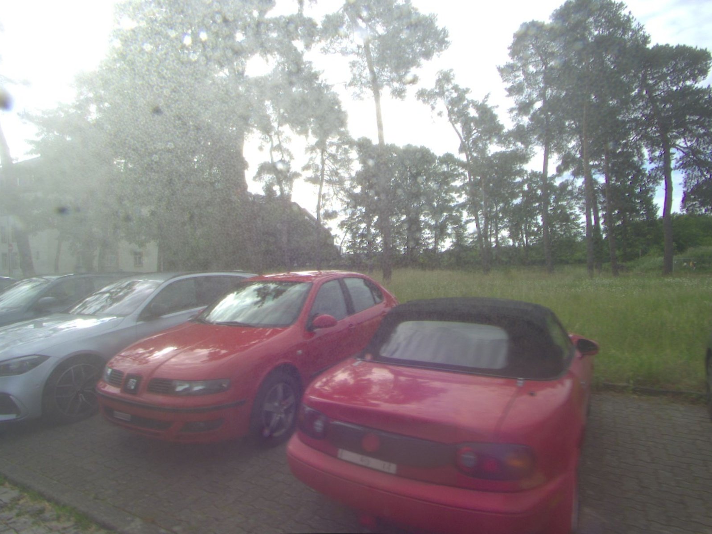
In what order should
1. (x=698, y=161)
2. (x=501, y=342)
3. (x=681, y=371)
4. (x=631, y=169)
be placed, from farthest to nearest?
1. (x=631, y=169)
2. (x=698, y=161)
3. (x=681, y=371)
4. (x=501, y=342)

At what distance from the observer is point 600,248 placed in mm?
44030

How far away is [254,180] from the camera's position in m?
13.8

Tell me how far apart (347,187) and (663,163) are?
104 feet

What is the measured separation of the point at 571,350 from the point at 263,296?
365 cm

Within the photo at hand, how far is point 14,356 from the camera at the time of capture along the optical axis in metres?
4.00

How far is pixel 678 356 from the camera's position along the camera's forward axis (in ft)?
18.5

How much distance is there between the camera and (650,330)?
25.8 ft

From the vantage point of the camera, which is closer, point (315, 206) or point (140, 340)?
point (140, 340)

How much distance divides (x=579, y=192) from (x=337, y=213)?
94.3 feet

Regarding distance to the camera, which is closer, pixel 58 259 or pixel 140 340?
pixel 140 340

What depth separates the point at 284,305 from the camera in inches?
225

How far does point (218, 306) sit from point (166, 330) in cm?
77

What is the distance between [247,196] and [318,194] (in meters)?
45.1

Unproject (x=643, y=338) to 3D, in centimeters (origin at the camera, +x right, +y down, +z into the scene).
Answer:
(438, 105, 692)

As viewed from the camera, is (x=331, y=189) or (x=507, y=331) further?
(x=331, y=189)

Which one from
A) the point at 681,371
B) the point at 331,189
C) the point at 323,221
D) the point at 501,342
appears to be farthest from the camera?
the point at 331,189

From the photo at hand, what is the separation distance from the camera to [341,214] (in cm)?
5755

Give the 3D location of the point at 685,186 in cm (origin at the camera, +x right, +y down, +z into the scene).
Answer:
(2820, -666, 3929)

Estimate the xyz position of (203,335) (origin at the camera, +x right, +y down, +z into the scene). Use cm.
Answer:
(-142, 61, 398)

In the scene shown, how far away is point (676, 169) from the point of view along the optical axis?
41.0 meters

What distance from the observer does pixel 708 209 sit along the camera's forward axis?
124ft

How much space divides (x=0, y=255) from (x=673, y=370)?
75582 mm
